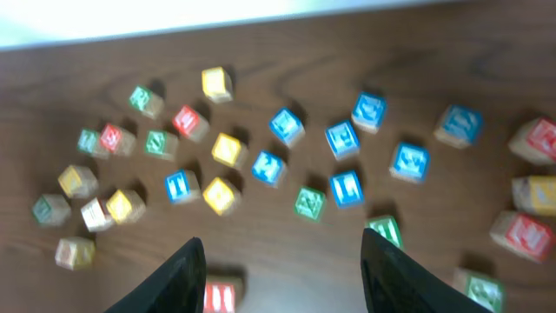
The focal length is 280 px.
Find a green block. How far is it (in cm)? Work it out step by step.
Pixel: (311, 199)
Endpoints: (305, 216), (315, 190)
Apparent size = √((315 − 305)² + (216 − 190)²) = 28 px
Actual size ≈ 3.1 cm
Depth = focal length × actual size / apparent size = 280 × 3.1 / 28 = 31.0 cm
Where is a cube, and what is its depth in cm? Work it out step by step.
Pixel: (287, 126)
Endpoints: (277, 136), (296, 117)
Apparent size = √((296 − 277)² + (136 − 117)²) = 27 px
Actual size ≈ 3.2 cm
Depth = focal length × actual size / apparent size = 280 × 3.2 / 27 = 33.2 cm
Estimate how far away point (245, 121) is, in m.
0.386
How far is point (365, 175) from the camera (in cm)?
33.9
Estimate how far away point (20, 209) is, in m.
0.451
